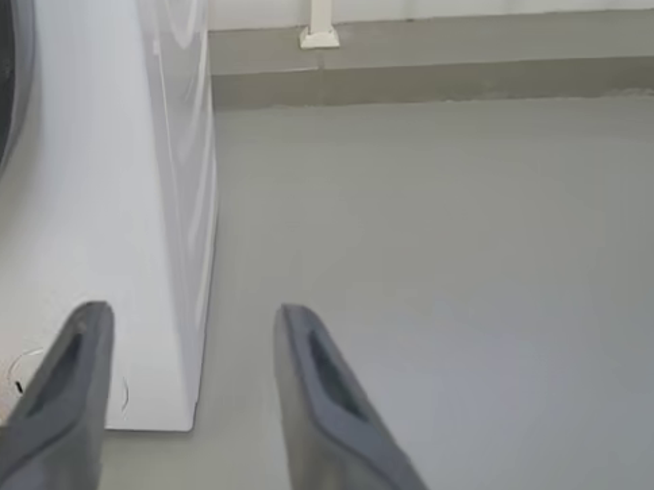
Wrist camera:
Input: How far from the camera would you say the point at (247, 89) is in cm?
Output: 111.8 cm
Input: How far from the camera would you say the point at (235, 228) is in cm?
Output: 88.2 cm
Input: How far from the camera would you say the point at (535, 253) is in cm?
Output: 87.1 cm
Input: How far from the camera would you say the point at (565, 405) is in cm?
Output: 67.3 cm
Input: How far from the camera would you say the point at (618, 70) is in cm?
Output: 131.3 cm
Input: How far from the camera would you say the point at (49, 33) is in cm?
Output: 36.2 cm
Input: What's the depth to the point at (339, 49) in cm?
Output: 120.0 cm
